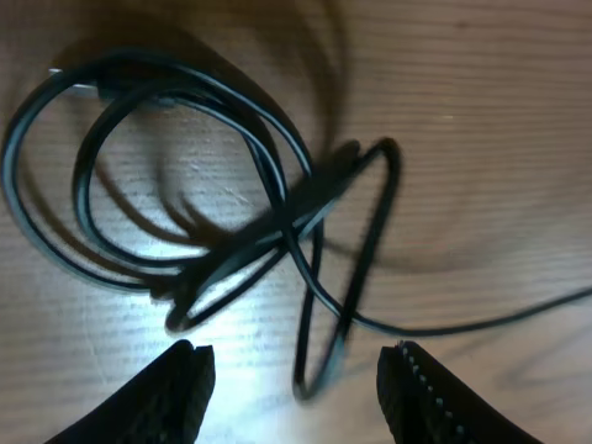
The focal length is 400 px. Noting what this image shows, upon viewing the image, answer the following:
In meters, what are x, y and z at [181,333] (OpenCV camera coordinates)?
(-0.050, 0.049, 0.175)

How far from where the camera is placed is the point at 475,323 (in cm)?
23.2

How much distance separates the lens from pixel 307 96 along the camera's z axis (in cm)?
14.9

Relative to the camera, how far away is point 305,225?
16.5 centimetres

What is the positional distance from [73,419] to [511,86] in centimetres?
24.3

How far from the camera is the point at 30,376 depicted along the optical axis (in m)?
0.162

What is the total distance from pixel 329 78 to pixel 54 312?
13.8 cm

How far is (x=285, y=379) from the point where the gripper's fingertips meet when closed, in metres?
0.119

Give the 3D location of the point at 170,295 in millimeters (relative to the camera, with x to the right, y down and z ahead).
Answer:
(-52, 30, 166)

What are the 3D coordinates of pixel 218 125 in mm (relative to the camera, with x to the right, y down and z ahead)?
(-28, -35, 143)

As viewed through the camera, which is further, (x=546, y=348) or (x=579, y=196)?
(x=546, y=348)

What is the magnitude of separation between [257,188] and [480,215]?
0.376ft

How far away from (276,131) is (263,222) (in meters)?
0.037

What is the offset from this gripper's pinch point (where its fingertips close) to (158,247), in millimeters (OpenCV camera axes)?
(-53, -24, 60)

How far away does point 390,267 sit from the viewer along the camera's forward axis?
0.195m

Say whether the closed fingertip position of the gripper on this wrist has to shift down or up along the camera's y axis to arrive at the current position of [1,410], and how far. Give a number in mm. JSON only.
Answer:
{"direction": "down", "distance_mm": 44}

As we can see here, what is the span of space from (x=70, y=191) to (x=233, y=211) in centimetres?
5.7

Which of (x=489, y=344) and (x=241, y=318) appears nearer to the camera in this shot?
(x=241, y=318)

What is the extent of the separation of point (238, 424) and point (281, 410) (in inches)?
0.93

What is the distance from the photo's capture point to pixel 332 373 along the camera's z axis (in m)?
0.213

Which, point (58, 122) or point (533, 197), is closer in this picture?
point (58, 122)

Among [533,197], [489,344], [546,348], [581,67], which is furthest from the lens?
[546,348]

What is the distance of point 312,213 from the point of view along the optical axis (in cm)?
16.3

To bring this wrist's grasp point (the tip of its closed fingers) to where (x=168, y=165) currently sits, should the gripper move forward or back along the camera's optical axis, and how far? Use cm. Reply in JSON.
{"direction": "forward", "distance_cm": 4.9}

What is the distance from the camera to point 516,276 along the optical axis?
0.740 feet

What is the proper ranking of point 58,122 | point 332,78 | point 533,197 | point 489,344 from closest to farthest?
point 58,122 → point 332,78 → point 533,197 → point 489,344

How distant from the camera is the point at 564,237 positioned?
224mm
